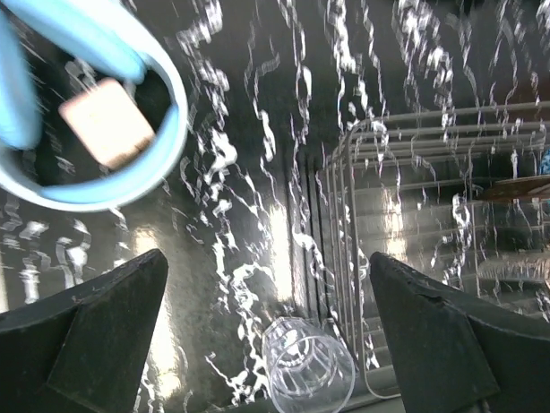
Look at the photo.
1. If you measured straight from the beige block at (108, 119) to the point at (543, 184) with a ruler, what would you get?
~415 millimetres
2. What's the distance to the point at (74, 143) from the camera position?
~353 millimetres
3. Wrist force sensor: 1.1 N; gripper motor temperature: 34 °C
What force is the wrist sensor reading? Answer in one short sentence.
The wrist force sensor reads 1.1 N.
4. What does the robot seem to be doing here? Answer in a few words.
Tidying up kitchen items
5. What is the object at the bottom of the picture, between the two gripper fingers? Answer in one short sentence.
It is a clear cup.
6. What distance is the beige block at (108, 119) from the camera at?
~308 millimetres
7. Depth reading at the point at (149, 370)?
~370 millimetres
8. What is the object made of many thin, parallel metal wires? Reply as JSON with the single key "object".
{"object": "wire rack"}
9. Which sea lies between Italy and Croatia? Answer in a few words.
The Adriatic Sea
